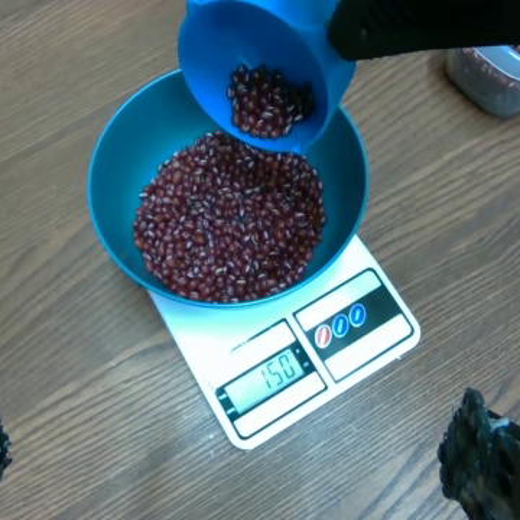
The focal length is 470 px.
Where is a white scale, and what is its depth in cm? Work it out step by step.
Position in the image: (278, 354)
Edge pixels: (195, 375), (381, 268)
Span in the image = sqrt((381 - 195)^2 + (375 - 268)^2) = 215 px
True span ≈ 15.1 cm
Distance from the camera = focal length * true span / span in the image = 470 * 15.1 / 215 = 33.0 cm
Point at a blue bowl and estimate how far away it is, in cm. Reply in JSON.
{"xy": [159, 122], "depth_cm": 32.6}
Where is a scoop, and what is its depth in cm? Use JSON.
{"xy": [254, 33], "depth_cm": 21.9}
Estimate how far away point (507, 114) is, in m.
0.388
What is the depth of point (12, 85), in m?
0.444
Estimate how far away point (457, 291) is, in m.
0.349
